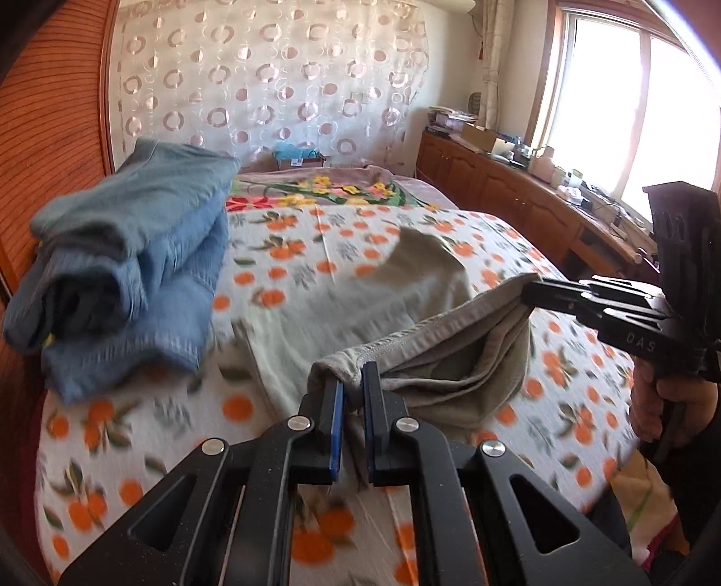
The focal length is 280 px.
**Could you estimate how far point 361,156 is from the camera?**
1.98 m.

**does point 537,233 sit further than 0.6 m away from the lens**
Yes.

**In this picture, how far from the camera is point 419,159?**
2.14 m.

